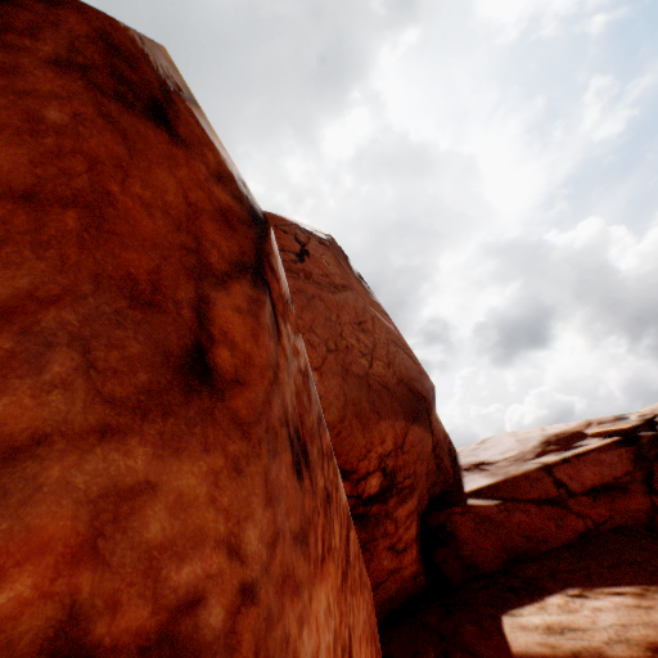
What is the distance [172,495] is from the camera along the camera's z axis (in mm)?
1399

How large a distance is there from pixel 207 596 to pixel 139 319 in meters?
1.00

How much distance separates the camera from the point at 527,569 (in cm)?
991

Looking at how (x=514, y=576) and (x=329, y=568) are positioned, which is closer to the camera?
(x=329, y=568)

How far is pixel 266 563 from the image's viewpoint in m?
1.74

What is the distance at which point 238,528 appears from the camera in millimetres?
1609

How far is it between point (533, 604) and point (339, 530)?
8131 millimetres

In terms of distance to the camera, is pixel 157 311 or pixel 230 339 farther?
pixel 230 339

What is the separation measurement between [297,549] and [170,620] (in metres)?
1.04

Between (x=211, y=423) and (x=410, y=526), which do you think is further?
(x=410, y=526)

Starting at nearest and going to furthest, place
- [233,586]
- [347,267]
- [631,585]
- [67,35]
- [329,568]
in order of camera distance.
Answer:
[233,586] < [67,35] < [329,568] < [631,585] < [347,267]

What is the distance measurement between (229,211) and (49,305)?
1258mm

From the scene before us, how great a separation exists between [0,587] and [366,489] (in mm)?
9238

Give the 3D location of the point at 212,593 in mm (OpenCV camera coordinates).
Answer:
(-403, 915, 1409)

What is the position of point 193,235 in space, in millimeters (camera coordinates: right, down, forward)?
(-648, -443, 1972)

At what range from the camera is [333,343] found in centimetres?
1038

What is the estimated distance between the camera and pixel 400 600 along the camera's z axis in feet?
32.8

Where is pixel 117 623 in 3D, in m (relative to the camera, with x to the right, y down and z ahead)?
(-0.58, 0.81, 1.11)

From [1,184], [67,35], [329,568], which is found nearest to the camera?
[1,184]

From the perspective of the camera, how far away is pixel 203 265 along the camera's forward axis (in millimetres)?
1967

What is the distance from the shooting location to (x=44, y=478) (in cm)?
108

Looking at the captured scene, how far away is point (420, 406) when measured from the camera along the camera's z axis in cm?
1196

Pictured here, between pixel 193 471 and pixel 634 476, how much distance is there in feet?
47.8
